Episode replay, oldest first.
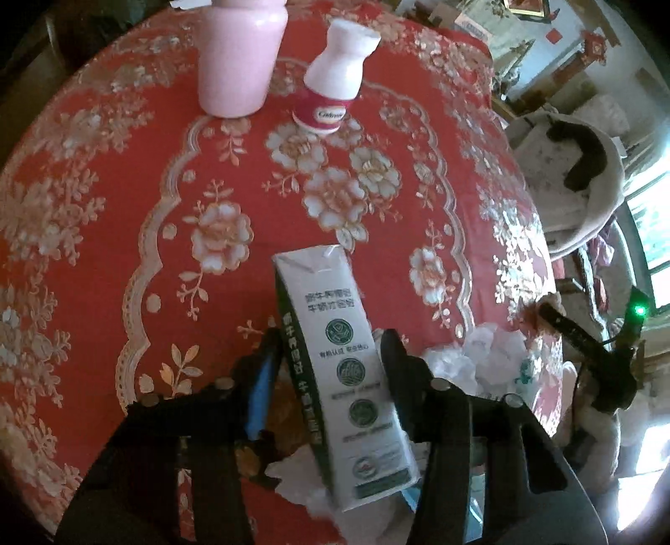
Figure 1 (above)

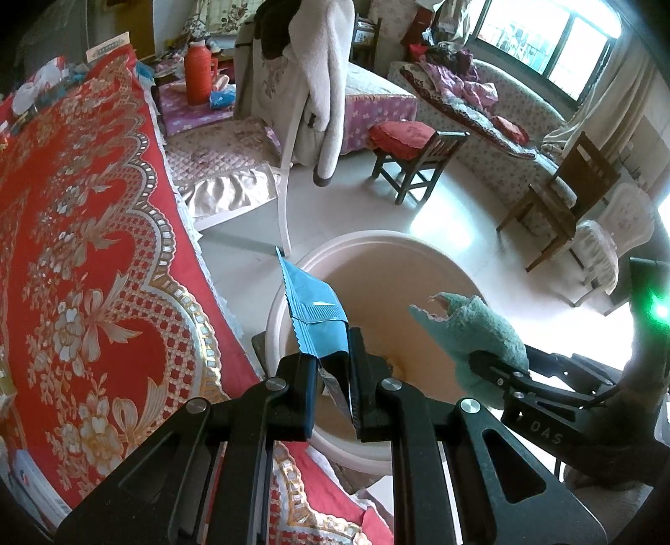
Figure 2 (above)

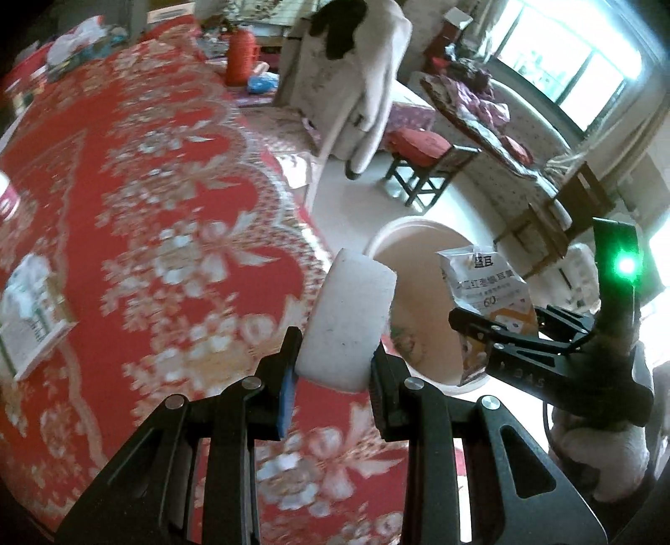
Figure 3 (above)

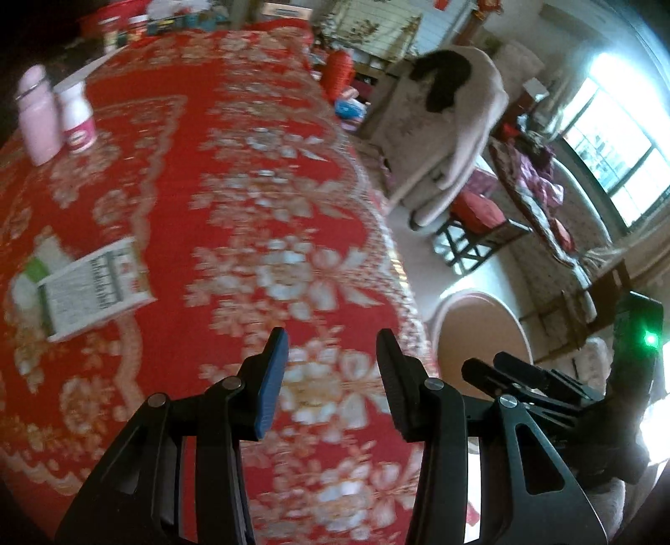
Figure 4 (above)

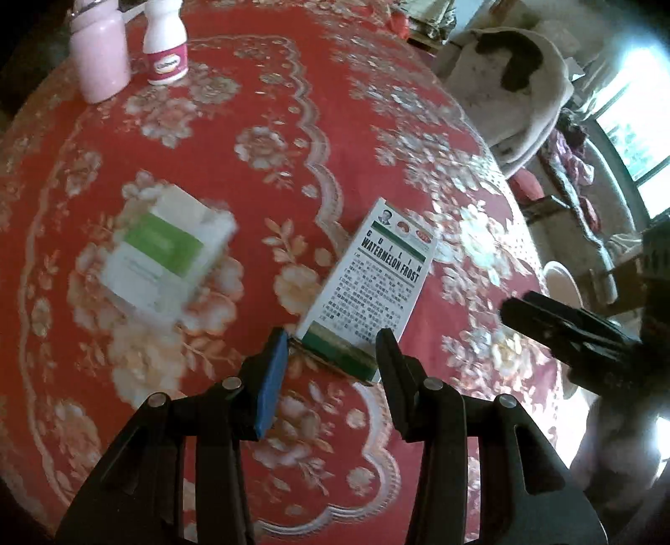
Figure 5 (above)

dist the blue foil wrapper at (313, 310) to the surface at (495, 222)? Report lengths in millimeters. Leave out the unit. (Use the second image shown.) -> 1846
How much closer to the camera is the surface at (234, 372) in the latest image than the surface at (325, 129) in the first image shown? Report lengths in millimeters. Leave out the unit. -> 84
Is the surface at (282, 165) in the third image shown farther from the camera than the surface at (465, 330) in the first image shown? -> Yes
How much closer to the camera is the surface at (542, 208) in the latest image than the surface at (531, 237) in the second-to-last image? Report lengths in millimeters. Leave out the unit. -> 625
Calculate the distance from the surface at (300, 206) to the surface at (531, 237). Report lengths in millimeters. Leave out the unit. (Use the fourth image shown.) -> 2235
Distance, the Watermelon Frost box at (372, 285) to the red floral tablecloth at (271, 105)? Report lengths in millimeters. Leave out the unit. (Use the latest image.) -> 193
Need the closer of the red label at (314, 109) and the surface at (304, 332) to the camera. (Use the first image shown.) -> surface at (304, 332)
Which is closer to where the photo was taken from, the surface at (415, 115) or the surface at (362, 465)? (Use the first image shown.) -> surface at (362, 465)
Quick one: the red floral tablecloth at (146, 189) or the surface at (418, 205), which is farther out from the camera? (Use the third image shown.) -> surface at (418, 205)
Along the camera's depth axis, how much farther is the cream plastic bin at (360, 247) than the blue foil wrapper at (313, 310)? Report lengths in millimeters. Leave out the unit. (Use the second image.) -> 189
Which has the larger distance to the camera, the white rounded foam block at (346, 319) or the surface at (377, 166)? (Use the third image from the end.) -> surface at (377, 166)
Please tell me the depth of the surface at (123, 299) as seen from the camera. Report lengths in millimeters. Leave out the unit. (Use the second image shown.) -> 164
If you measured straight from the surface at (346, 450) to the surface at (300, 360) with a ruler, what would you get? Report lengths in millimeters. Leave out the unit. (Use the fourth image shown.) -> 83
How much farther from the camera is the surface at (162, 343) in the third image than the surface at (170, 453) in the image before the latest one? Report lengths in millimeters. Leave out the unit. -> 117
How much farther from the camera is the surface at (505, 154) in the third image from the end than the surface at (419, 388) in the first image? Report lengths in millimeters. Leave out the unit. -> 1518
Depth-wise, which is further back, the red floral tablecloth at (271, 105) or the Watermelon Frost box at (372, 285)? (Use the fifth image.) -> red floral tablecloth
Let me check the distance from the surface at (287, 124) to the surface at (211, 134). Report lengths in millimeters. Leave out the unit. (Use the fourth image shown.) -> 121
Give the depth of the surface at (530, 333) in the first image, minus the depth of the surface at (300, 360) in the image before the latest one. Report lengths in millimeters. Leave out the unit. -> 56
